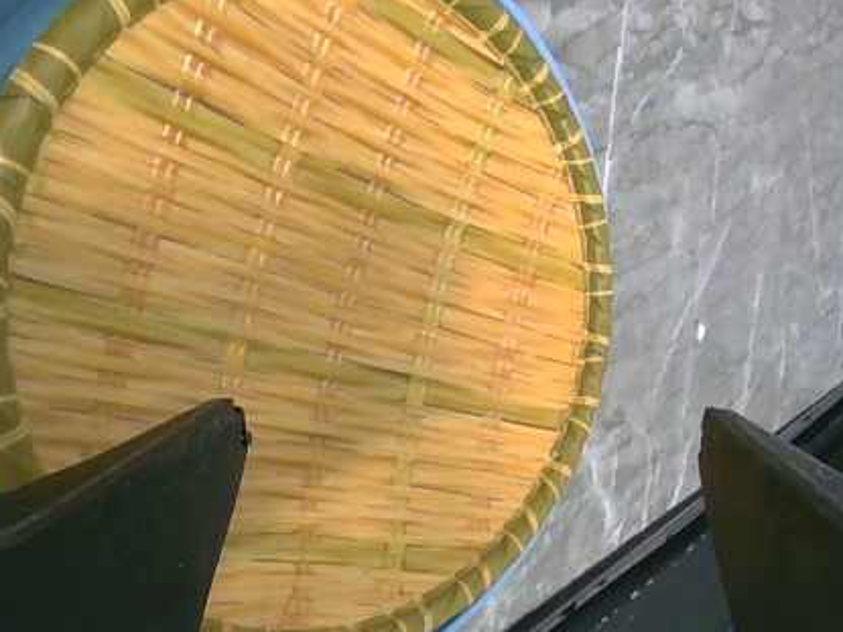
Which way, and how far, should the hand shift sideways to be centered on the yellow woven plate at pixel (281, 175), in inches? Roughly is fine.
Around 2in to the left.
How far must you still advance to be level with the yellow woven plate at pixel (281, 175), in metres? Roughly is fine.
Roughly 0.06m.
